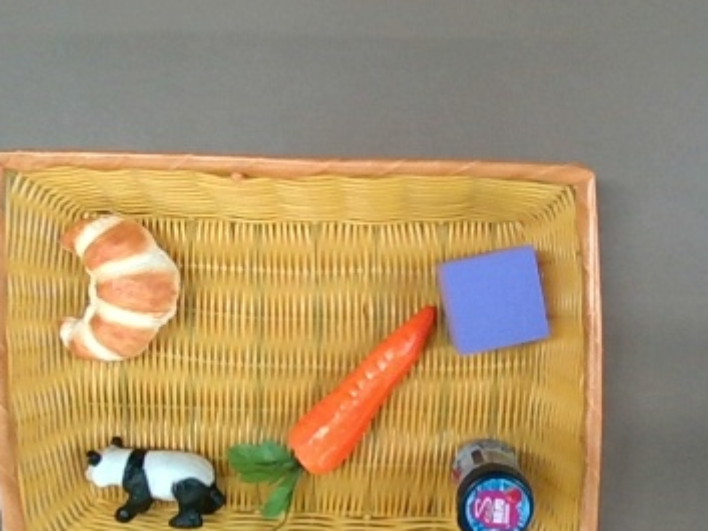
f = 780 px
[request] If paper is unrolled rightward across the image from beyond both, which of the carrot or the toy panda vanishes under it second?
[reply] The carrot.
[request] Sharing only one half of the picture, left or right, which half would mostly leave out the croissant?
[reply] Right.
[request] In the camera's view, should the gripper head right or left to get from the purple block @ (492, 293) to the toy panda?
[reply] Left.
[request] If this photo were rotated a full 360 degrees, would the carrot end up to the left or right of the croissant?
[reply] Right.
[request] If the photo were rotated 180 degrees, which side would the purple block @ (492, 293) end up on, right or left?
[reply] Left.
